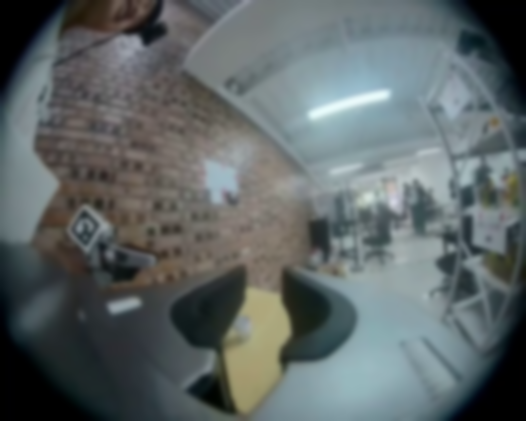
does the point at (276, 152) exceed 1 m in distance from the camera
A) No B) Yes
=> B
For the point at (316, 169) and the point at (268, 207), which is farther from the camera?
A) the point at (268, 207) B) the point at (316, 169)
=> B
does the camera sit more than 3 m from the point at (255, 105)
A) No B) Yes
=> A
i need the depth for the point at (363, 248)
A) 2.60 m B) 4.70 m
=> A
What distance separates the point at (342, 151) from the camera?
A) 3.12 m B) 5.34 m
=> A
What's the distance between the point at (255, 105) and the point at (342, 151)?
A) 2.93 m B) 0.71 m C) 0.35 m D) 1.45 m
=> A
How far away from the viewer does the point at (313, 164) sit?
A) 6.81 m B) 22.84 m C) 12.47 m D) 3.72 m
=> D
